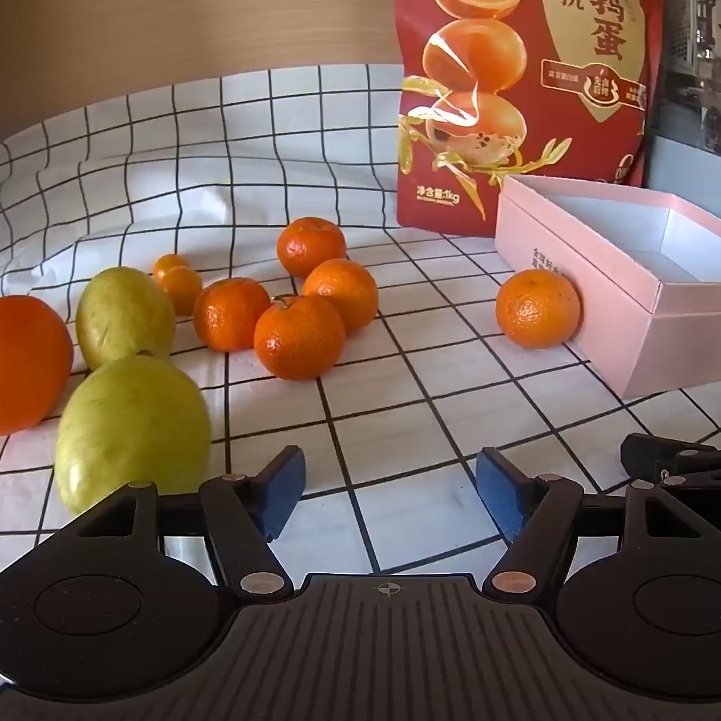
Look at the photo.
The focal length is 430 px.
Operator: How wide should I open the fingers to get around the mandarin seen at (299, 341) (inches)?
Robot: 1.8 inches.
Operator: Seen from the camera, which is farther off, the tall red snack bag or the pink box?
Robot: The tall red snack bag.
Operator: Estimate depth: the mandarin seen at (299, 341). Report lengths in inches.
Robot: 7.8 inches.
